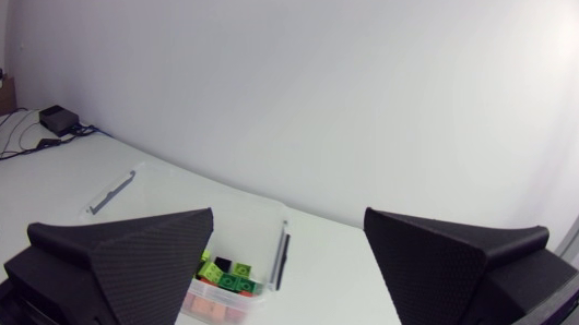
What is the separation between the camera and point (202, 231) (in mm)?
91

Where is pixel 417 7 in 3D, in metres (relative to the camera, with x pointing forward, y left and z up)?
(0.392, -0.268, 0.321)

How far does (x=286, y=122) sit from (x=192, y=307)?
43.5cm

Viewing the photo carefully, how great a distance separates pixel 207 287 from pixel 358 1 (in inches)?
21.72

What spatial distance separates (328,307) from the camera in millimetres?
417

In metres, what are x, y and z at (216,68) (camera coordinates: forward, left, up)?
(0.553, 0.177, 0.227)

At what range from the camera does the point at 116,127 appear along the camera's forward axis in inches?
28.44

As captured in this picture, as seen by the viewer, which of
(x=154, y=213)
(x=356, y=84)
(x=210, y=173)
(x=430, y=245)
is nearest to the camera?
(x=430, y=245)

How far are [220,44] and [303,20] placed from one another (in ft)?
0.670

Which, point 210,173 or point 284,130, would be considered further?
point 210,173

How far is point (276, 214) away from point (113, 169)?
21.68 inches

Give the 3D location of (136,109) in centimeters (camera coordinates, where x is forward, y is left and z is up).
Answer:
(66.6, 48.6, 16.2)

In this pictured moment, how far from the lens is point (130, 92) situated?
2.110 ft

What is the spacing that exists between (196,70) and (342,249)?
1.881 ft

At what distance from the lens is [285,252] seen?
12.63 inches

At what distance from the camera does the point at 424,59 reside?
43.9 cm

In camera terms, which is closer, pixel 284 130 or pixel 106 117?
pixel 284 130

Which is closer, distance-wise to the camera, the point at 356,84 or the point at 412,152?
the point at 356,84

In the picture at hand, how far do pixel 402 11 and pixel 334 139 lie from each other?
33.0cm

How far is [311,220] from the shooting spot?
0.638 m

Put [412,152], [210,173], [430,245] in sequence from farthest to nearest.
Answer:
1. [210,173]
2. [412,152]
3. [430,245]

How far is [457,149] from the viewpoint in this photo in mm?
504

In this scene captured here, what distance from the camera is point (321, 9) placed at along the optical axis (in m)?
0.444
